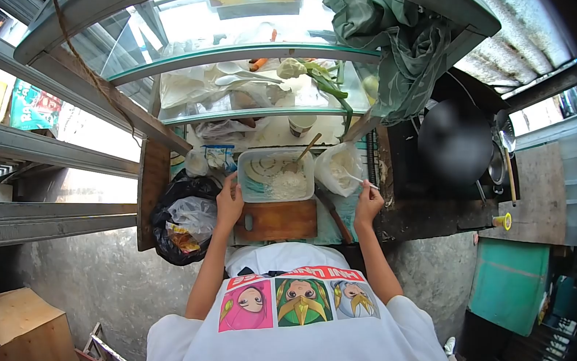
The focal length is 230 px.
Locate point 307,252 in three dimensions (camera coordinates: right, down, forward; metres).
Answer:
(0.043, 0.151, 0.461)

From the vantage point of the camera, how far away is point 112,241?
4.103ft

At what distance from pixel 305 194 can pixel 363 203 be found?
186 millimetres

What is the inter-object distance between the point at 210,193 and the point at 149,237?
0.203 meters

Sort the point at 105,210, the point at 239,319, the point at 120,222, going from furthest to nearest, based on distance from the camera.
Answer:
the point at 105,210, the point at 120,222, the point at 239,319

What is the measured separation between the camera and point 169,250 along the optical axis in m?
0.470

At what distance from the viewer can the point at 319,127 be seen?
0.641 meters

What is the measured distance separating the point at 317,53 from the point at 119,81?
0.280 metres

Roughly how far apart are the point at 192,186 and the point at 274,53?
1.339 ft

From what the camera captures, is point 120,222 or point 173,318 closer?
point 173,318

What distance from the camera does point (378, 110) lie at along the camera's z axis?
0.273 metres

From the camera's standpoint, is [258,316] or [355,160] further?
[355,160]

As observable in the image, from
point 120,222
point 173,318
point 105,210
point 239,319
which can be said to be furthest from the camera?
point 105,210

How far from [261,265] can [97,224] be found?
36.0 centimetres

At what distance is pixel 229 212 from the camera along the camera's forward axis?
489 millimetres

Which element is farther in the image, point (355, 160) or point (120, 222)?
point (355, 160)

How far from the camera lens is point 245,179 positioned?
0.646 metres

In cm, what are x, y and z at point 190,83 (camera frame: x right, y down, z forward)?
(-22.6, -23.9, 46.5)

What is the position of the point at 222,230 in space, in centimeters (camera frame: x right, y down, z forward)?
(-14.2, 10.8, 46.5)

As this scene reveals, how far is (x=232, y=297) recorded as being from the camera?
9.83 inches

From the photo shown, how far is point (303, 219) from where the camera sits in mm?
638

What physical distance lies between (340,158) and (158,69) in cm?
49.6

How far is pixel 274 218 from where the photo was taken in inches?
24.75
